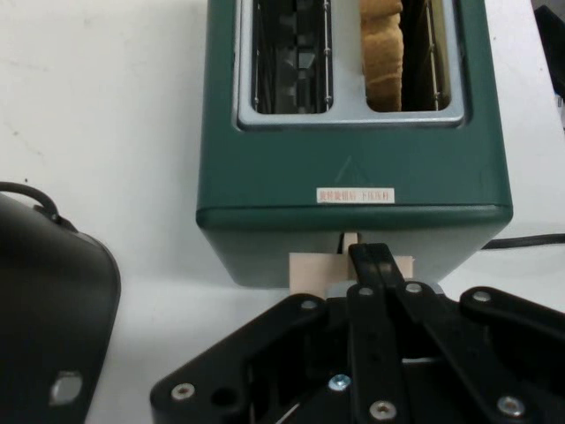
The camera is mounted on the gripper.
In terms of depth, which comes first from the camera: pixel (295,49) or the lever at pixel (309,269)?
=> Should be the lever at pixel (309,269).
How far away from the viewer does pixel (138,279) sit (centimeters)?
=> About 36.5 cm from the camera.
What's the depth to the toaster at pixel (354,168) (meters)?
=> 0.212 m, roughly.
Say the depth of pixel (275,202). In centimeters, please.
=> Maybe 21.0 cm.
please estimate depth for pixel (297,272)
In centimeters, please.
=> That's 21.4 cm.
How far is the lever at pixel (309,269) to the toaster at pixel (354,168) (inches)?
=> About 1.8 in, straight-line.
